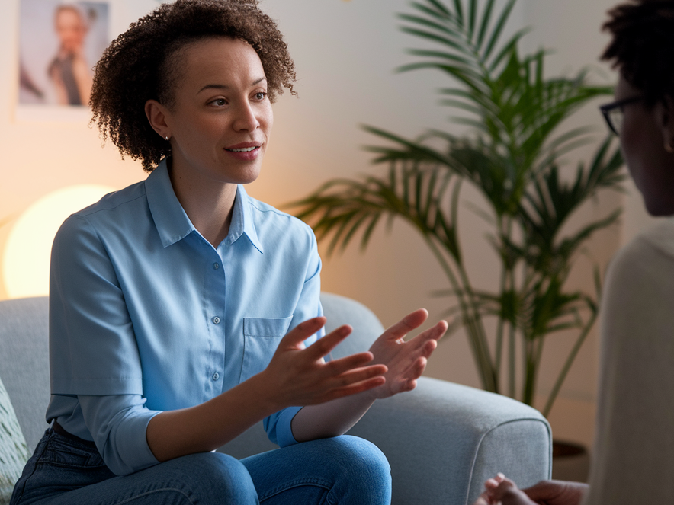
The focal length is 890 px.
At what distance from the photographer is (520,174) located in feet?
8.74

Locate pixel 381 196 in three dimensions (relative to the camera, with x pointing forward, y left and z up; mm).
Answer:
(2824, -141, 176)

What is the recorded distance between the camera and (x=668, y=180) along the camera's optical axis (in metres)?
0.87

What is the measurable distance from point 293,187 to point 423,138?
481mm

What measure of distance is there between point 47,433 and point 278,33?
2.53ft

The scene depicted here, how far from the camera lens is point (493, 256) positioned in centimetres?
336

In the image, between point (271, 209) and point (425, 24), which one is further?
point (425, 24)

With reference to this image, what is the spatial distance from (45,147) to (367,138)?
3.54ft

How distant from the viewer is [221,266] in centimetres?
144

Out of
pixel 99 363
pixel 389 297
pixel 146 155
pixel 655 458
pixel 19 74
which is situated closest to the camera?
pixel 655 458

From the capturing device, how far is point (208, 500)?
3.83 ft

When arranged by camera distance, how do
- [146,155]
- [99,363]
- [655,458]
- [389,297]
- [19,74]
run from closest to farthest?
[655,458]
[99,363]
[146,155]
[19,74]
[389,297]

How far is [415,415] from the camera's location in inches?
69.3

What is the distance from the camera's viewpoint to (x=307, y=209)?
291 centimetres

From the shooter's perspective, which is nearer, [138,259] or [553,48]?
[138,259]

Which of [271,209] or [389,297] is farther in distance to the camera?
[389,297]

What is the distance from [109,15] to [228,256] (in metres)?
1.56

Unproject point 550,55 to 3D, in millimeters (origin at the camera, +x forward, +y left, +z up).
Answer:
(3279, -790, 732)

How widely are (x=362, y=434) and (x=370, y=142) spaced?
1.50m

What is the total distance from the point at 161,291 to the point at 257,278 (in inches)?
7.1

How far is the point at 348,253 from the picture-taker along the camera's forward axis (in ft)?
10.4

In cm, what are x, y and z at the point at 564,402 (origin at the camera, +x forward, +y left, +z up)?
(332, -85, -56)

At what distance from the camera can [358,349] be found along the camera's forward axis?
77.4 inches
